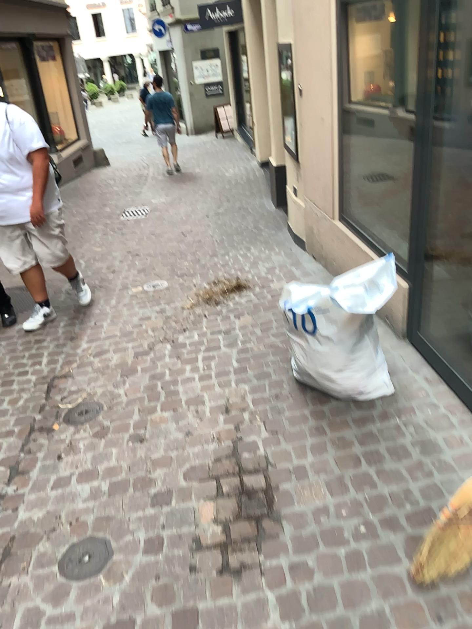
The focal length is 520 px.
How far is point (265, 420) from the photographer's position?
8.14 ft

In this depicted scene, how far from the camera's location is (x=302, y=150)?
150 inches

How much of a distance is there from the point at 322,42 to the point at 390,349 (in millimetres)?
1957

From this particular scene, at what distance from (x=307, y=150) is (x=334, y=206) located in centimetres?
45

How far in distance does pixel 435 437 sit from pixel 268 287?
6.86 feet

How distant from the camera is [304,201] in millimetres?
4035

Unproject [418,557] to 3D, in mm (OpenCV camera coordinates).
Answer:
(570, 779, 1631)

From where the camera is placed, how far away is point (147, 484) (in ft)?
7.20

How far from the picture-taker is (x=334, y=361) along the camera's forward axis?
2268mm

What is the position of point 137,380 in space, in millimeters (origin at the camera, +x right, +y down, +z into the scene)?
(-560, 422, 3014)

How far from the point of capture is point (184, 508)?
204cm

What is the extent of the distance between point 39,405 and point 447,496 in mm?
2127

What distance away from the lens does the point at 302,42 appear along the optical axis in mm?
3447

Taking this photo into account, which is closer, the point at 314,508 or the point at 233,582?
the point at 233,582

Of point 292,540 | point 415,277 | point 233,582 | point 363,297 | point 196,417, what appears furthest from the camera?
point 415,277

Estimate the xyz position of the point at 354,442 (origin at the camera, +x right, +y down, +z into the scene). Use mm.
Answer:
(510, 577, 2244)

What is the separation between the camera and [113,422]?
266cm

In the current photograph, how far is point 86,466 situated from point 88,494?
19 centimetres

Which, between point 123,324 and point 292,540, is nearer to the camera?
point 292,540

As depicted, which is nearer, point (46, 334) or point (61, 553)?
point (61, 553)

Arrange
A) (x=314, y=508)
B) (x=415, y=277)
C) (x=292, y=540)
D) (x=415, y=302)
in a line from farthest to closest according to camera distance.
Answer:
(x=415, y=277)
(x=415, y=302)
(x=314, y=508)
(x=292, y=540)

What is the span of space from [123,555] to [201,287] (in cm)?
262

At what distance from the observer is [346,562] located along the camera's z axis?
5.64ft
